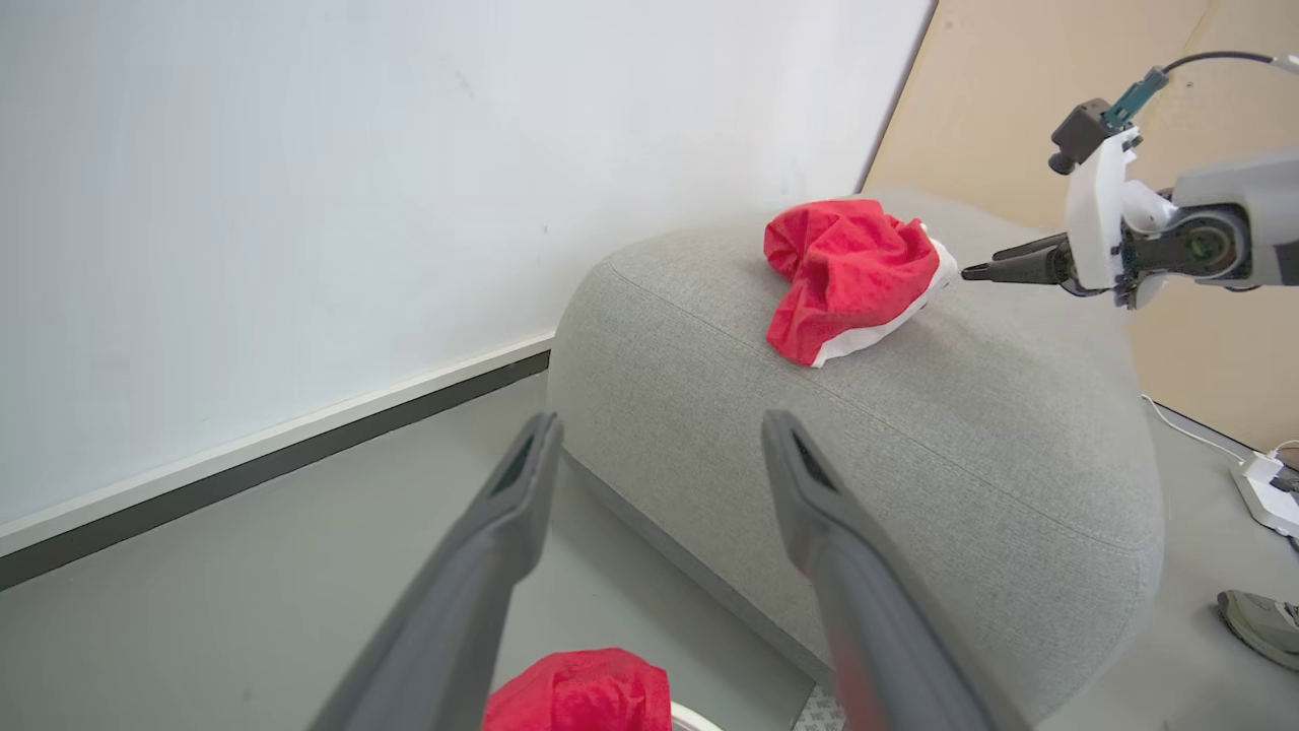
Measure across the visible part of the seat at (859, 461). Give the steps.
Real size ≈ 54.2 cm
Opposite edges: (547, 378), (1164, 543)
Apparent size = √((1164 - 547)² + (543 - 378)²) = 639 px
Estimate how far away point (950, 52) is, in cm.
122.7
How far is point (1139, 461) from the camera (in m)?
0.36
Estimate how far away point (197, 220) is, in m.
0.41
